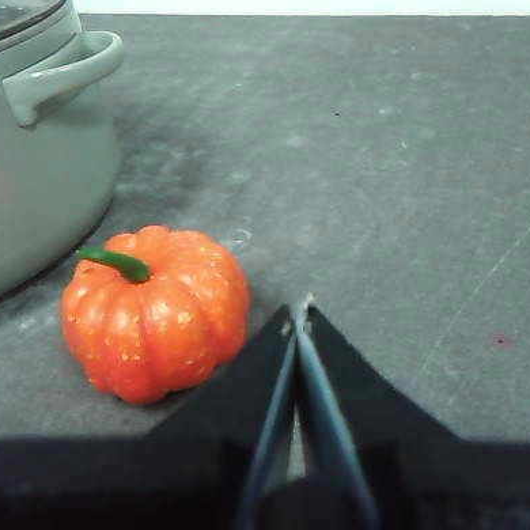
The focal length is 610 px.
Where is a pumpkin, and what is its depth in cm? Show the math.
Position in the image: (155, 305)
Endpoints: (66, 344), (243, 277)
Apparent size = √((243 - 66)² + (344 - 277)²) = 189 px
Real size ≈ 8.0 cm
Distance = focal length · real size / apparent size = 610 · 8.0 / 189 = 25.8 cm
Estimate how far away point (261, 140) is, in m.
0.487
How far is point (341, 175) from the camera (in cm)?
43.1
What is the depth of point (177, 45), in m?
0.708
